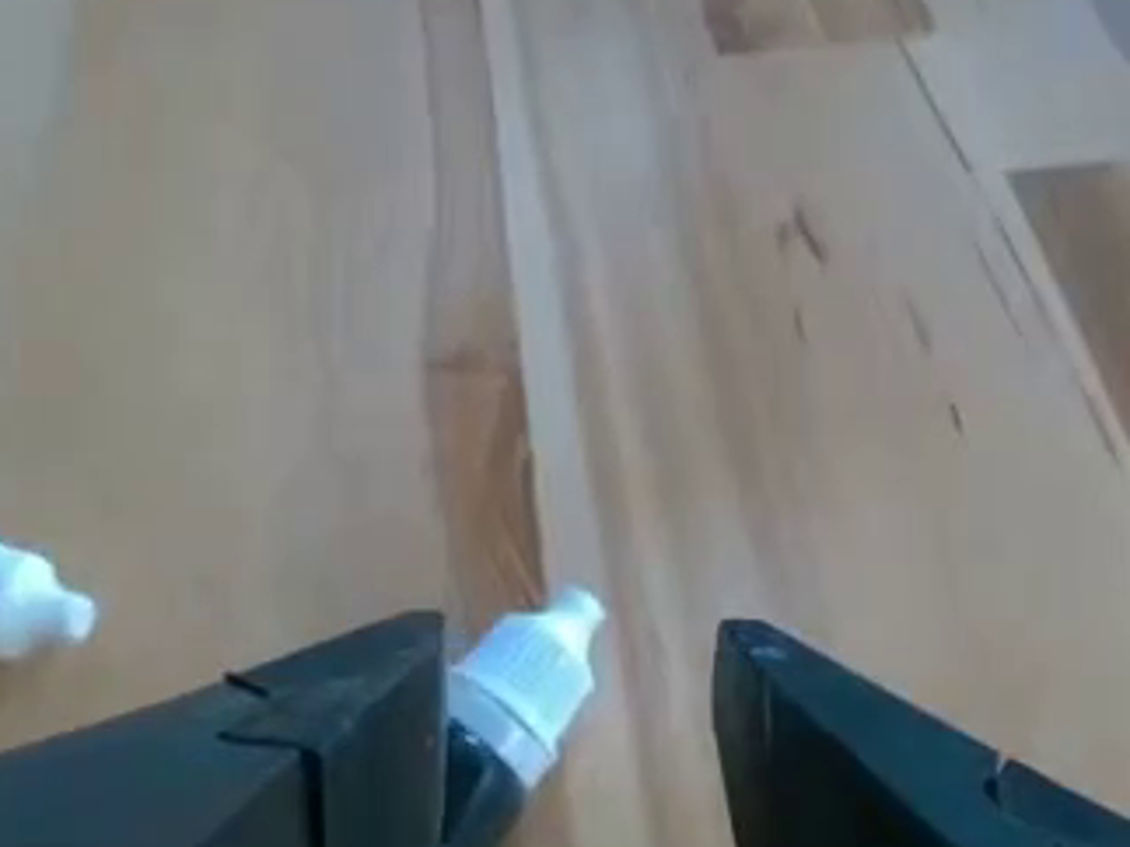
Q: What is the distance between the camera and the white cap at <523, 680>?
A: 0.137 metres
Q: Quick check: width of the white cap at <523, 680>?
A: 0.014 metres
